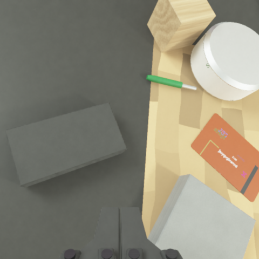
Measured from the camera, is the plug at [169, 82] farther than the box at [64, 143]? Yes.
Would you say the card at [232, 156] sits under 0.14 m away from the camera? No.
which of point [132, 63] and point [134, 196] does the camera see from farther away point [132, 63]
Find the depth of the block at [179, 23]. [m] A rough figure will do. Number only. 0.21
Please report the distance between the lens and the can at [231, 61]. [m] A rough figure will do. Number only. 0.23
